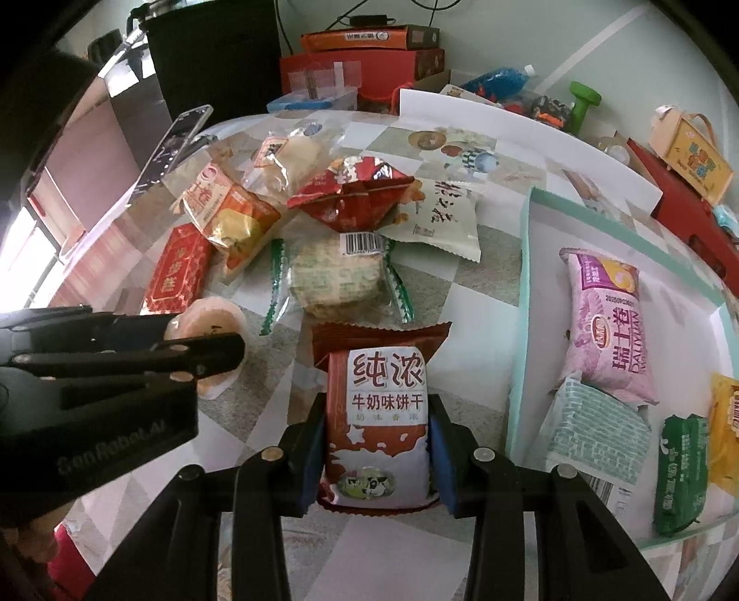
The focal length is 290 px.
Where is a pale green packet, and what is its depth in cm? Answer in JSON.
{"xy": [335, 276], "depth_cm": 14.4}
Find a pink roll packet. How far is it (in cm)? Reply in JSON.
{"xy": [606, 347], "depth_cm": 10.3}
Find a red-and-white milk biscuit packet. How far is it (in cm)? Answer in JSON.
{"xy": [378, 470], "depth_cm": 9.1}
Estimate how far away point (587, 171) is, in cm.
25.3
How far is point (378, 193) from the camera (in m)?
0.14
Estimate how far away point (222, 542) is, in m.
0.10
